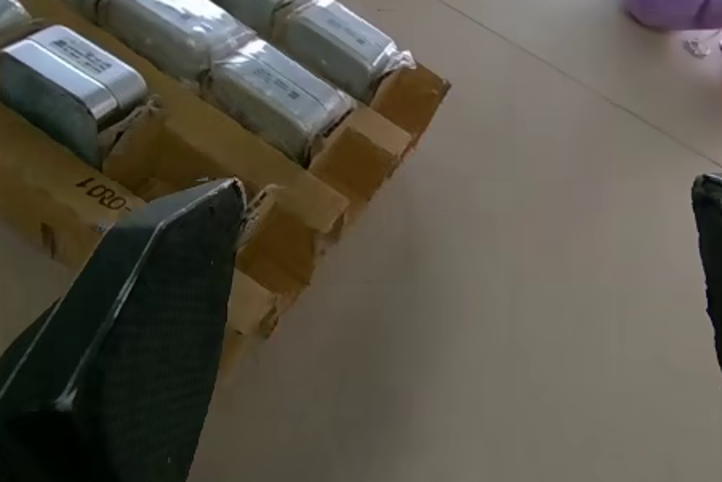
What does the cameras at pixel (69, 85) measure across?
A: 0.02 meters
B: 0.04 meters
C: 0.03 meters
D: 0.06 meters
B
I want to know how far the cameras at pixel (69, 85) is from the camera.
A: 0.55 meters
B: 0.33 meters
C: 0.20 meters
C
